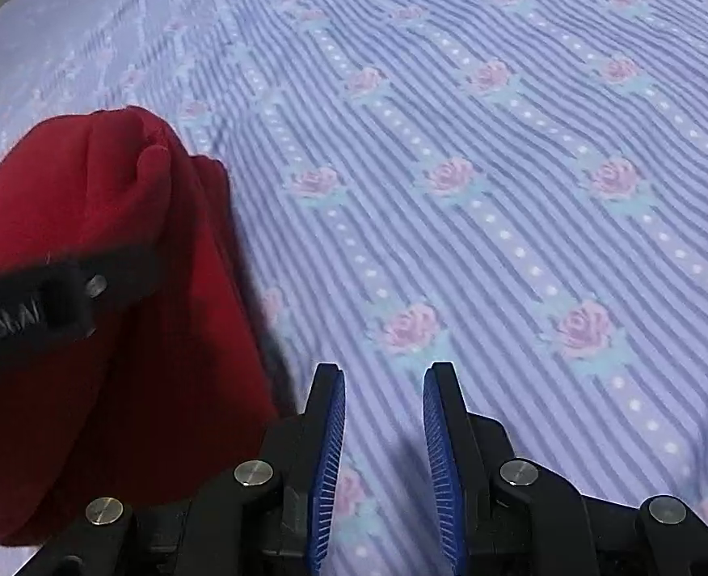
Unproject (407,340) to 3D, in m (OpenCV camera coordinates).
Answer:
(0.020, 0.019, 0.184)

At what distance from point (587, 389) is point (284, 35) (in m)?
0.303

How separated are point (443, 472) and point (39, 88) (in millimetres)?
696

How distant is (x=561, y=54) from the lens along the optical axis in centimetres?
21.9

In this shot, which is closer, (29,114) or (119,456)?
(119,456)

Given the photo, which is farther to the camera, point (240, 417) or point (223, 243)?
point (223, 243)

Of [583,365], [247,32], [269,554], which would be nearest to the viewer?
[269,554]

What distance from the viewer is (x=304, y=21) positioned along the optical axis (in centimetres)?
32.0

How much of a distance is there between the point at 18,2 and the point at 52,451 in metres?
1.759

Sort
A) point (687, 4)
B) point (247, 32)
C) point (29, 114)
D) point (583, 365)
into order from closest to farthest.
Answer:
point (583, 365) < point (687, 4) < point (247, 32) < point (29, 114)

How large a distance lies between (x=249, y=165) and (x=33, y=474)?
19.2 centimetres

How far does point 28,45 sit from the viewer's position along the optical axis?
831 millimetres

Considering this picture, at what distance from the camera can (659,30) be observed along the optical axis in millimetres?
203

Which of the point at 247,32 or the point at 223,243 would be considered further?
the point at 247,32

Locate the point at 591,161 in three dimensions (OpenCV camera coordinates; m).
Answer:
(0.099, -0.052, 0.187)

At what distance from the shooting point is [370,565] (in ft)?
0.496

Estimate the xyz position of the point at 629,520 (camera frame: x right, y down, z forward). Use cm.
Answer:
(4.4, 4.0, 6.7)

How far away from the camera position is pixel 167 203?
188mm

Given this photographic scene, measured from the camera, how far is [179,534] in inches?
2.79

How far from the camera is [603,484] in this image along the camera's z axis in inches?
5.33

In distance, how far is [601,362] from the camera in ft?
0.501

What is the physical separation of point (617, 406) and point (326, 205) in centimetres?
15.2

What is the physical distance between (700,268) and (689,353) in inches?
1.33
